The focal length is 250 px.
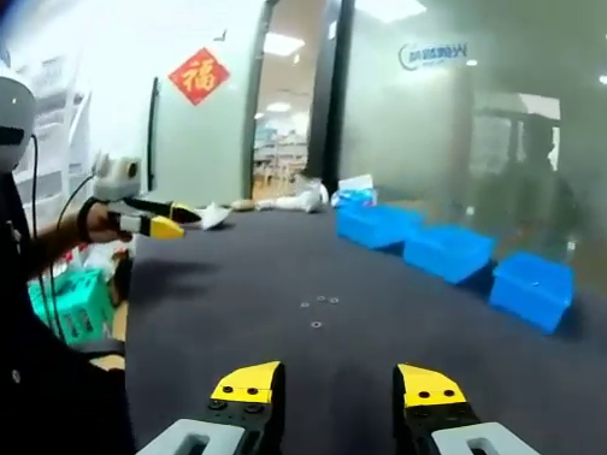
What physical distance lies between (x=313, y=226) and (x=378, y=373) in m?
0.439

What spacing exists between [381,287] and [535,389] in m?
0.237

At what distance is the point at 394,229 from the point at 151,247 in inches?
18.89

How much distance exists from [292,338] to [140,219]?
0.246 metres

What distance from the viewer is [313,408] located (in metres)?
0.149

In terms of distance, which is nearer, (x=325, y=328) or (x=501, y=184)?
(x=325, y=328)

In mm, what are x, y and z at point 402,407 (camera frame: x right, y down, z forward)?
(31, 60, 65)

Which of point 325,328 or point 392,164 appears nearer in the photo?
point 325,328

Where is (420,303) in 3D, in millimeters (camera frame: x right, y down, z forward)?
(145, 95, 284)

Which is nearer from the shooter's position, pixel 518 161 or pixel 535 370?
pixel 535 370

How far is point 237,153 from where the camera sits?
1.762m

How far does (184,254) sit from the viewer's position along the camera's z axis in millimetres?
410

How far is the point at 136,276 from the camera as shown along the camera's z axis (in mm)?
322

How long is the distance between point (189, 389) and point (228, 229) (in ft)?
1.379

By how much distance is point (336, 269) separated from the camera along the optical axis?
38.1 cm

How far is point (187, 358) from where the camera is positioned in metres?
0.189

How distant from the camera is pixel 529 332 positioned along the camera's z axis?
199 mm

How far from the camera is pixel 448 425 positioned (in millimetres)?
48

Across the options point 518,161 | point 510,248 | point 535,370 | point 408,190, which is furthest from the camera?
point 408,190

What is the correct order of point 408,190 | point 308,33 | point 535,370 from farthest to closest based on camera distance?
1. point 308,33
2. point 408,190
3. point 535,370

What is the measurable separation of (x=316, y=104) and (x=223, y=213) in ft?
2.211

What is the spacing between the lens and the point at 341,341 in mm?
223

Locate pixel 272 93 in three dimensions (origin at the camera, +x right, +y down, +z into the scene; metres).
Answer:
(-0.252, -0.980, 1.679)
